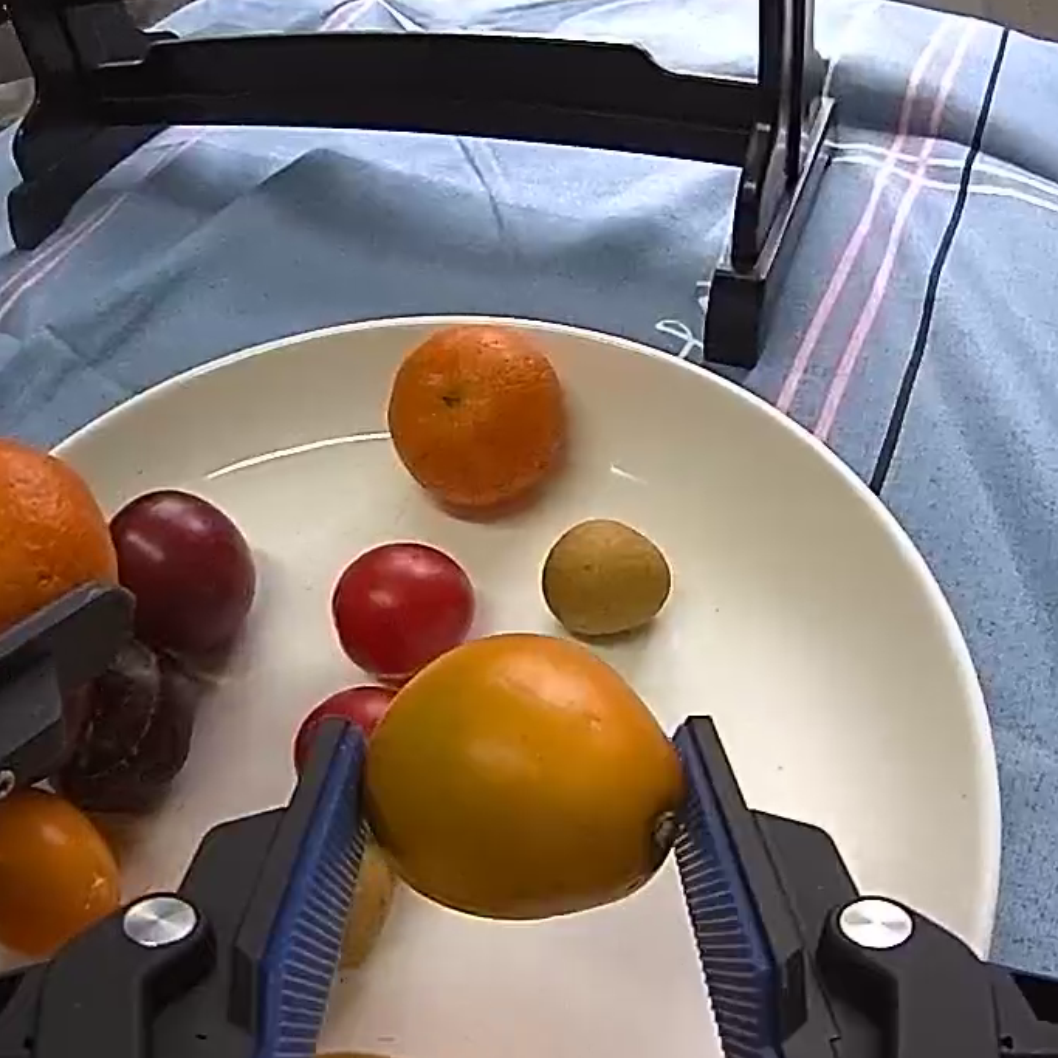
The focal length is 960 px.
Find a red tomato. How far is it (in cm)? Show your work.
Pixel: (401, 606)
Opposite edges: (340, 645), (460, 566)
Span in the image = √((460 − 340)² + (645 − 566)²) = 144 px
Actual span ≈ 3.1 cm
Distance = focal length × actual span / span in the image = 960 × 3.1 / 144 = 20.7 cm
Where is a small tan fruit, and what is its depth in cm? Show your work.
Pixel: (603, 580)
Opposite edges: (541, 580), (673, 580)
Span in the image = 673 − 541 = 132 px
Actual span ≈ 2.9 cm
Distance = focal length × actual span / span in the image = 960 × 2.9 / 132 = 21.1 cm
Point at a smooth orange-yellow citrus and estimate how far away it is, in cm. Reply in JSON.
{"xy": [521, 776], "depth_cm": 10.1}
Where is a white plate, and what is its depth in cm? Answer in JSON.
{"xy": [823, 533], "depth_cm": 20.3}
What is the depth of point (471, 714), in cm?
10.6
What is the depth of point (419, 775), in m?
0.105
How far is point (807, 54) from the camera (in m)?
0.304
